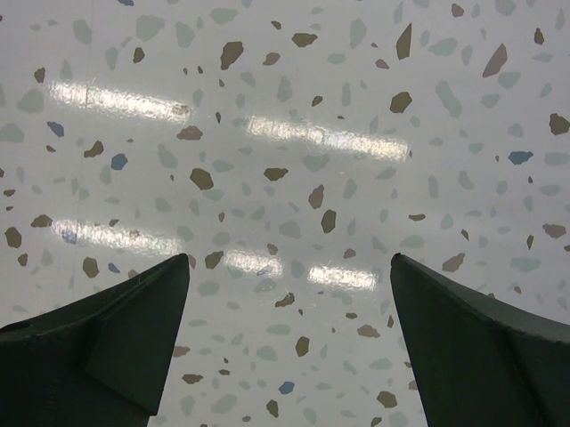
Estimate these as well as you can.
pixel x=405, y=408 or pixel x=549, y=106 farther away:
Pixel x=405, y=408.
pixel x=417, y=217 distance from viewpoint:
11.8 inches.
viewer distance to pixel x=347, y=45:
10.8 inches.
measured distance pixel x=405, y=408 to pixel x=122, y=48:
15.9 inches.
pixel x=528, y=215 camera depth:
11.7 inches.
spatial distance pixel x=347, y=45 to pixel x=549, y=106:
6.7 inches.
